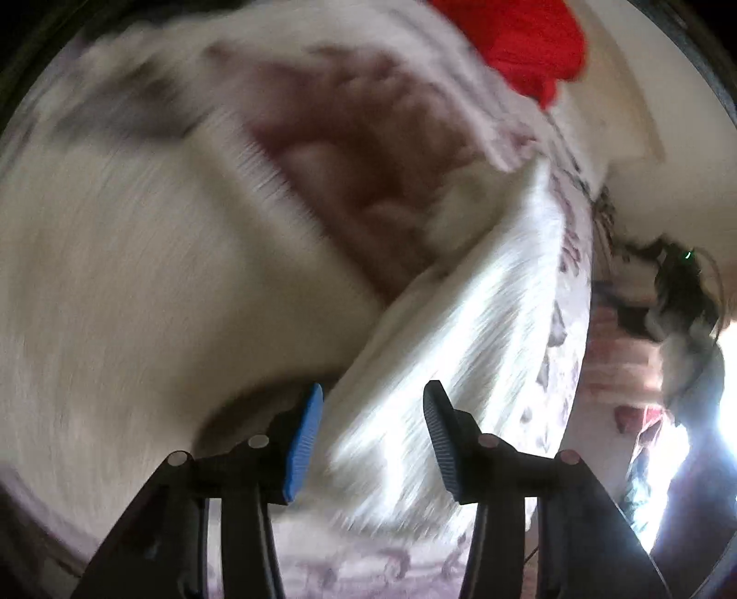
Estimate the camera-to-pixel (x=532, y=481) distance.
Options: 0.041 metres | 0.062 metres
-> 0.062 metres
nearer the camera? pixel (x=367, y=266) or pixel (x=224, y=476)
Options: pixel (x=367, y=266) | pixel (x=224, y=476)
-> pixel (x=224, y=476)
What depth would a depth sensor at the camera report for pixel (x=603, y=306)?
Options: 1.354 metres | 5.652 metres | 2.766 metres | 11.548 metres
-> 1.354 metres
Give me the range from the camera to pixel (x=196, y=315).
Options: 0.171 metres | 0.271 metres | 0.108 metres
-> 0.171 metres
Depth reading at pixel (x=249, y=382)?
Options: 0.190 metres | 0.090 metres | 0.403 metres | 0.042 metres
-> 0.190 metres
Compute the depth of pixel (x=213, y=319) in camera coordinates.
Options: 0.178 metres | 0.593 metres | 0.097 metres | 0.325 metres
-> 0.178 metres
